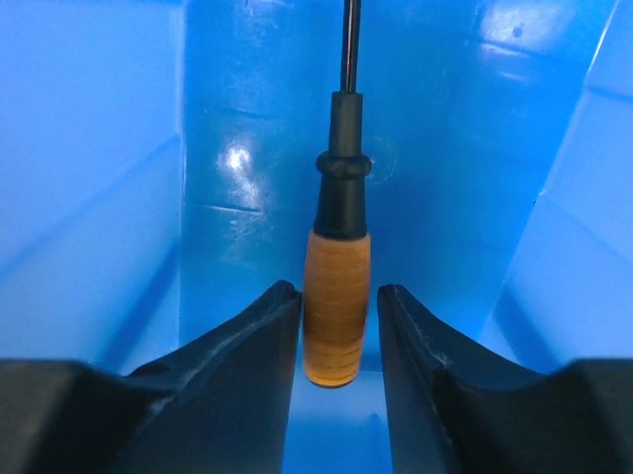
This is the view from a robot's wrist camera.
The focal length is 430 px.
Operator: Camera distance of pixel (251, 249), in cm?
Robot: 15.8
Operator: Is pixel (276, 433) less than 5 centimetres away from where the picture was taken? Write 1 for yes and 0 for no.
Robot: 0
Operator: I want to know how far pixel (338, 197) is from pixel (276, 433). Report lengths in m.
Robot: 0.063
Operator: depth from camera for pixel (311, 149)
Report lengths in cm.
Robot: 14.2
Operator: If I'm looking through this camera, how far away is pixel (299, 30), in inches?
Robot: 4.9
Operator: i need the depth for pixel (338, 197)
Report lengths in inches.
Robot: 4.7
